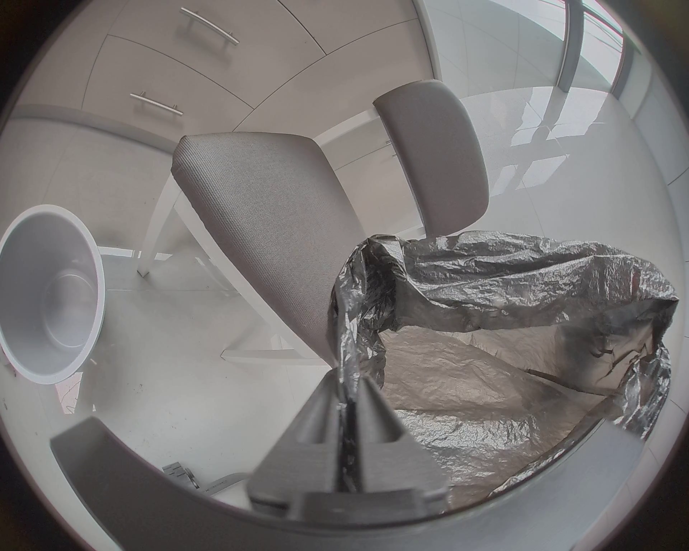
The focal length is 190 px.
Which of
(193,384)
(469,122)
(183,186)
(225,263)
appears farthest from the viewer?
(193,384)

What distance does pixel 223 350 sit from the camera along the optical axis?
0.49 meters

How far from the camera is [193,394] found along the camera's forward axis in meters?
0.36

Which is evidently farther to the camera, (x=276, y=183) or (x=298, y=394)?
(x=298, y=394)

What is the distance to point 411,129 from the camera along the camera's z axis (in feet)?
1.11

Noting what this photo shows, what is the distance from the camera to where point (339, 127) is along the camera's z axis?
37.3 centimetres

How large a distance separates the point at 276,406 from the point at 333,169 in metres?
0.94

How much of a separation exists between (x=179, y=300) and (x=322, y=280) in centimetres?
46.2

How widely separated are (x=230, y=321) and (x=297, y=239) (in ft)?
1.59

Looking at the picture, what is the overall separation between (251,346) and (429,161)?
0.76 meters

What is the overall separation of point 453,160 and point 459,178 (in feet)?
0.15

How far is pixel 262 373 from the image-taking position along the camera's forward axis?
0.58m

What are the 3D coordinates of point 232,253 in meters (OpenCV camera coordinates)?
(-0.107, -0.022, 0.162)

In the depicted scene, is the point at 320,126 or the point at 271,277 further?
the point at 320,126

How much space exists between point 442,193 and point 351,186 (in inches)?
19.15

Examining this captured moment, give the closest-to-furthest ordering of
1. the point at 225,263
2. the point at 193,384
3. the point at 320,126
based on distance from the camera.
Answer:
1. the point at 225,263
2. the point at 193,384
3. the point at 320,126

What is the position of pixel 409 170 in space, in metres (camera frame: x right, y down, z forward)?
(0.160, -0.259, 0.403)

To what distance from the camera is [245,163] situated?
170 millimetres

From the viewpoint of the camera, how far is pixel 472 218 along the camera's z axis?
429mm

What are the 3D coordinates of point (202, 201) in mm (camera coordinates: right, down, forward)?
(-127, -67, 135)

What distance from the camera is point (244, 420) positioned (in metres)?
0.46

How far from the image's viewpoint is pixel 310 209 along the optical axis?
263 mm

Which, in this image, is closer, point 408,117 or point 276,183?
point 276,183
